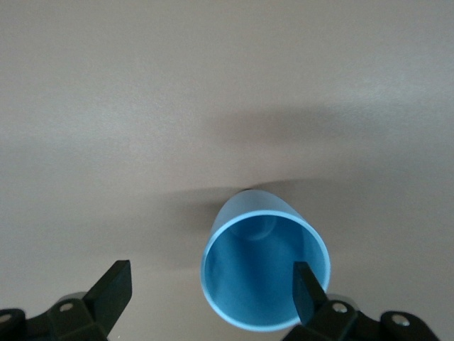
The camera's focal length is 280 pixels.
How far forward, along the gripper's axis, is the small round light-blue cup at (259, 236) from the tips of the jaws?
3.8 inches

